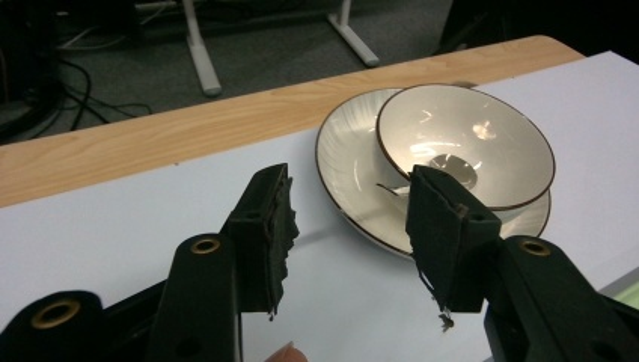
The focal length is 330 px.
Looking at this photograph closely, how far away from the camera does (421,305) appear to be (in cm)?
21.4

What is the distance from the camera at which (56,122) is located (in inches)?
46.52

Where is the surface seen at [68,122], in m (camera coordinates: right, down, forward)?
(-0.918, -0.214, 1.186)

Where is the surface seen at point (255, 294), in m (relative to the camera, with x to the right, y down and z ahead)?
(-0.016, 0.028, 0.080)

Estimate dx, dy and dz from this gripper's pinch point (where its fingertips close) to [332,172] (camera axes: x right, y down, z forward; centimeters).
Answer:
(0.0, -1.4, 14.1)

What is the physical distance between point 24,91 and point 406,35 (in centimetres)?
170.2

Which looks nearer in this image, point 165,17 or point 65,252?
point 65,252

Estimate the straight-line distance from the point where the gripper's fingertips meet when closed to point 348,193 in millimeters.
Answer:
141

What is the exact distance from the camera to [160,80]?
4.537ft

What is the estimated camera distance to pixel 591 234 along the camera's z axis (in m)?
0.261

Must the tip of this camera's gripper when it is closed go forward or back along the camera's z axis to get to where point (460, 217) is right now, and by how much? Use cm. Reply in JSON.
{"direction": "back", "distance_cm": 3.8}

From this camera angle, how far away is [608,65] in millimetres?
439

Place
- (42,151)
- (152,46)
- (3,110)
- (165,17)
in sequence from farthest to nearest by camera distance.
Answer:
(165,17) → (152,46) → (3,110) → (42,151)

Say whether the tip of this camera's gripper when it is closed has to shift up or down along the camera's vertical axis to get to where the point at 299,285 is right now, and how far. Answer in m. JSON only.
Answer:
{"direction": "down", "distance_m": 0.061}

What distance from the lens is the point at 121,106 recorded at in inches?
49.78

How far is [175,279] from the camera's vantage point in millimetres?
62

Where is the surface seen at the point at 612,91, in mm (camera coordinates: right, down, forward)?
(360, -111, 400)

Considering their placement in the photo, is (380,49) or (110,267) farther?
(380,49)

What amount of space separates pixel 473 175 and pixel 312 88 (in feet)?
0.720

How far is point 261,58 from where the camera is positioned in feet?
5.056

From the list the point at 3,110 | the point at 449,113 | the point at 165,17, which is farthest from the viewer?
the point at 165,17

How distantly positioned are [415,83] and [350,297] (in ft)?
0.982

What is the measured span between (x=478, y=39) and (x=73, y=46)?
5.876ft

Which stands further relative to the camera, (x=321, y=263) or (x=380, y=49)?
(x=380, y=49)

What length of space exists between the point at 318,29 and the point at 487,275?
187.7 centimetres

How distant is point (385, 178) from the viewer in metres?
0.213

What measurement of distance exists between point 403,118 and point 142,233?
8.06 inches
